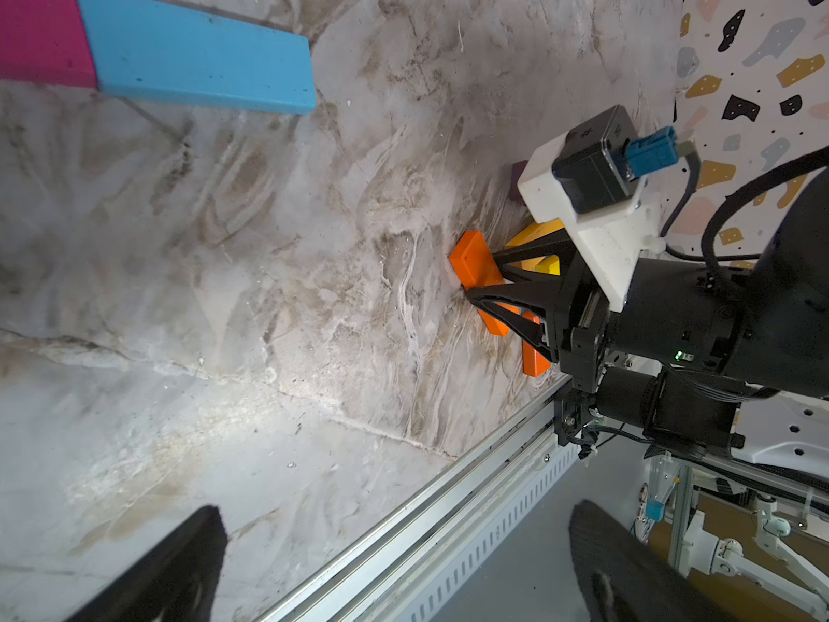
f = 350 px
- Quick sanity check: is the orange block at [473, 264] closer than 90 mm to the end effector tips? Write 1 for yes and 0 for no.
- 0
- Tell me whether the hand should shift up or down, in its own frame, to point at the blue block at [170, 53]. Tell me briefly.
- You'd move up.
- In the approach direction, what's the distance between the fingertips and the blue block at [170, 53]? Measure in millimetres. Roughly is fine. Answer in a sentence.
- The forward offset of the blue block at [170, 53] from the gripper's fingertips along the gripper's pointing direction is 102 mm.
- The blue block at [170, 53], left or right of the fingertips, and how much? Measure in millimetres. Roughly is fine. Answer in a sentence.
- The horizontal offset in the image from the tool tip to the blue block at [170, 53] is 87 mm left.
